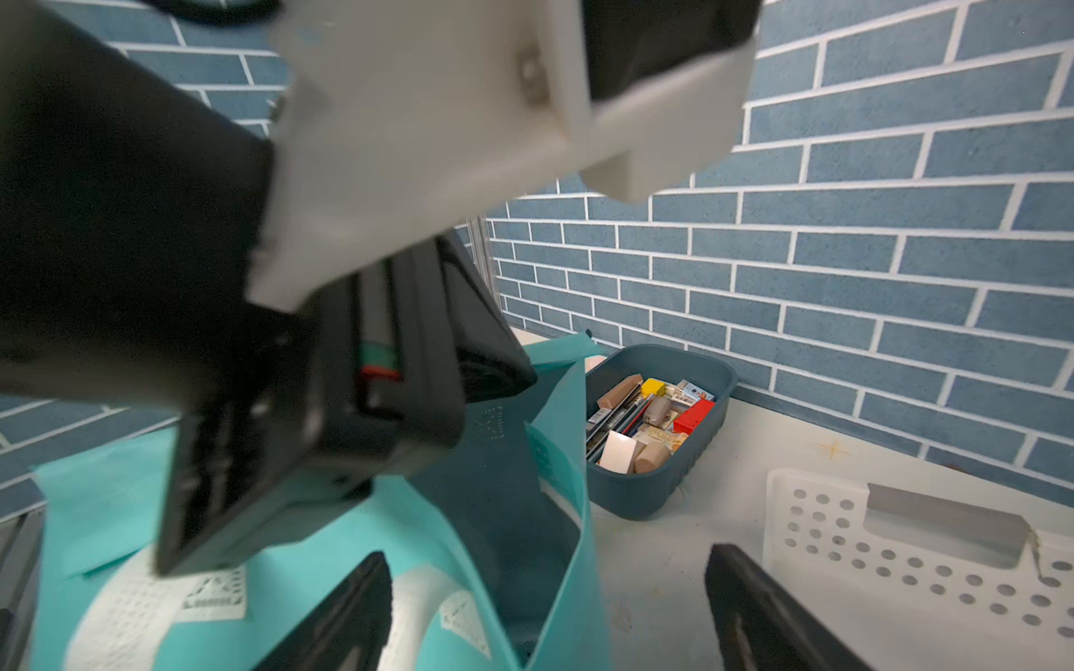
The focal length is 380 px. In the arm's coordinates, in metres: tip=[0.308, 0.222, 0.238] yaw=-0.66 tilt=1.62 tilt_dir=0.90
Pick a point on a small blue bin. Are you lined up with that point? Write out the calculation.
Small blue bin: pixel (650, 499)
Where the gripper would land if lowered vertically: (544, 562)
Gap right in the picture ~ 0.082 m
Gap up in the picture ~ 0.213 m
Picture right, in the arm's axes = (cos(yaw), sin(yaw)) = (cos(-0.66), sin(-0.66)) = (0.790, -0.613)
Picture up, in the arm's axes = (-sin(yaw), cos(yaw)) = (0.613, 0.790)
Move = gap right * picture right + gap up * picture up = 0.082 * (0.790, -0.613) + 0.213 * (0.613, 0.790) = (0.195, 0.118) m
New position = tip + move = (0.308, 0.222) + (0.195, 0.118) = (0.503, 0.340) m
Distance to move = sqrt(0.195**2 + 0.118**2) = 0.228 m
Lined up (within 0.02 m)? 0.228 >= 0.02, so no
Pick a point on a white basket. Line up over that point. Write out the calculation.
White basket: pixel (906, 557)
Where the gripper would land if lowered vertically: (544, 562)
Gap right in the picture ~ 0.240 m
Gap up in the picture ~ 0.124 m
Picture right, in the arm's axes = (cos(yaw), sin(yaw)) = (cos(-0.66), sin(-0.66)) = (0.790, -0.613)
Picture up, in the arm's axes = (-sin(yaw), cos(yaw)) = (0.613, 0.790)
Move = gap right * picture right + gap up * picture up = 0.240 * (0.790, -0.613) + 0.124 * (0.613, 0.790) = (0.266, -0.049) m
New position = tip + move = (0.308, 0.222) + (0.266, -0.049) = (0.574, 0.173) m
Distance to move = sqrt(0.266**2 + (-0.049)**2) = 0.270 m
Lined up before moving (within 0.02 m)? 0.270 >= 0.02, so no
